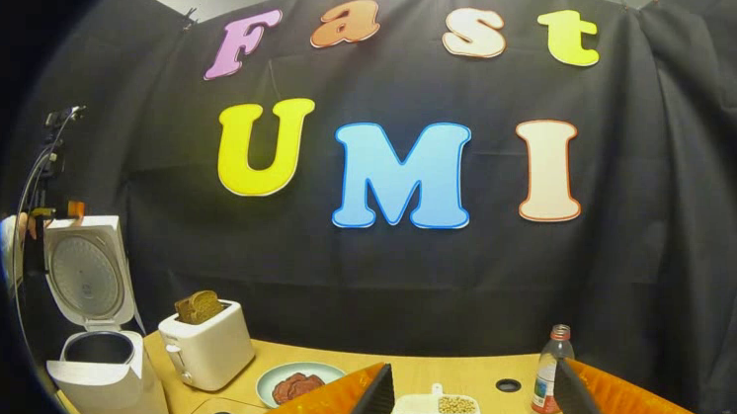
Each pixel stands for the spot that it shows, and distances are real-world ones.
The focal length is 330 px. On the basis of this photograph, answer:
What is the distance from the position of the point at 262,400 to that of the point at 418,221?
57.5 cm

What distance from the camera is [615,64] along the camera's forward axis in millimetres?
653

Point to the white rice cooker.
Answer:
[105, 365]

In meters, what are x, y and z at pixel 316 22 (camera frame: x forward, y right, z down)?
(0.887, -0.231, -0.684)

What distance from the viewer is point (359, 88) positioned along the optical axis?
0.832m

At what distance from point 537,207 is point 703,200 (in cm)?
42.4

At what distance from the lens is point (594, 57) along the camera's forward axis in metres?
0.682

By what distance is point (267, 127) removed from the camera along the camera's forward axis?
2.914 feet

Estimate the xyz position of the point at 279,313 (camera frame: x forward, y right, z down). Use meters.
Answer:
(0.849, -0.276, 0.330)

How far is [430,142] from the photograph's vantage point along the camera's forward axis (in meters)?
0.768

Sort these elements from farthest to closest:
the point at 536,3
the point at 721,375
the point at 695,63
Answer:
the point at 536,3 → the point at 695,63 → the point at 721,375

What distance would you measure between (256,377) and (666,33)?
5.157 ft

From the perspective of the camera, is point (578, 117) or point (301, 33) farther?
point (301, 33)

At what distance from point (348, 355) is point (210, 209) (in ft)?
2.066

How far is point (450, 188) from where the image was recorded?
0.746 metres

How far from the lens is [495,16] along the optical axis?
780mm

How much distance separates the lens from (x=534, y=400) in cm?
35.8
